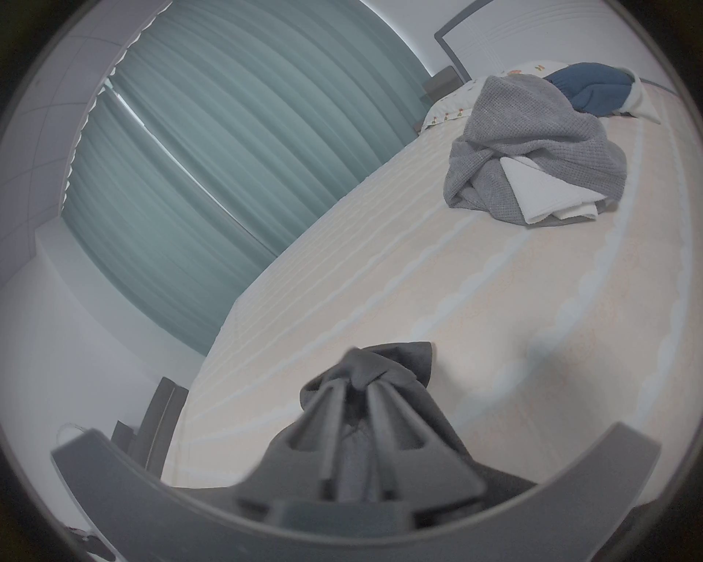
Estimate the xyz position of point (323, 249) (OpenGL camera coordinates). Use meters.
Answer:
(-0.077, 0.087, -0.520)

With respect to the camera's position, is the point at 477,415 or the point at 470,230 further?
the point at 470,230

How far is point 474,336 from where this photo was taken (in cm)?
12.0

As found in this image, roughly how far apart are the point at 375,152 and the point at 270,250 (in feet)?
3.23

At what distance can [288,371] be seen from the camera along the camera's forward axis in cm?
24.2

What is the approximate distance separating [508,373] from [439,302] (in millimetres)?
84

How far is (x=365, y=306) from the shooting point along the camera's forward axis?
228mm

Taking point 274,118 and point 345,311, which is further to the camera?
point 274,118

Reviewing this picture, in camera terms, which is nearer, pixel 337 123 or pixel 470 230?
pixel 470 230

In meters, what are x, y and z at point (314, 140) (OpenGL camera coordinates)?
(-0.232, 0.875, -1.004)

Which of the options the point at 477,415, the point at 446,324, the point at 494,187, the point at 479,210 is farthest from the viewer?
the point at 479,210

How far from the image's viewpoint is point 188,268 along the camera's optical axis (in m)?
1.30

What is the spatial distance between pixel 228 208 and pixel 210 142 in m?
0.47

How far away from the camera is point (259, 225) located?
1.21 m

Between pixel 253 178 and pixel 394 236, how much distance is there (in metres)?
1.20

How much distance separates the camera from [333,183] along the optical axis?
3.746 ft

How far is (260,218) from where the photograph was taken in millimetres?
1189

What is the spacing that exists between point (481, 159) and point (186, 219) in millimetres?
1717

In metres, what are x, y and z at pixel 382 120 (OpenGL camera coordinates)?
(0.198, 1.036, -0.992)

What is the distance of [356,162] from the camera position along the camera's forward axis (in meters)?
1.10

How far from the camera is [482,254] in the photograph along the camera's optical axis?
0.16 m

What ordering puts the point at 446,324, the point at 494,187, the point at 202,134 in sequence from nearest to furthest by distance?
the point at 446,324 < the point at 494,187 < the point at 202,134

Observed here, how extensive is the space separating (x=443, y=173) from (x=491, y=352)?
0.36 metres
